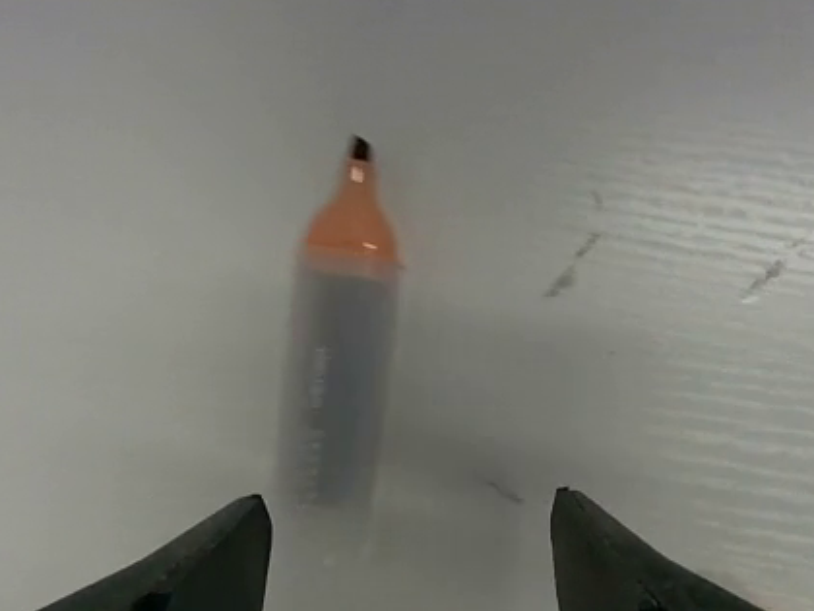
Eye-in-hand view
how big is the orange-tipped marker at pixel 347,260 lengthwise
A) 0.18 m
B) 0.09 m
B

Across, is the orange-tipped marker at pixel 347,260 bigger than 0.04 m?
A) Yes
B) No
B

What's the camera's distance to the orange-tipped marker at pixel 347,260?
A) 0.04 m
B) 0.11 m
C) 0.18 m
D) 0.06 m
C

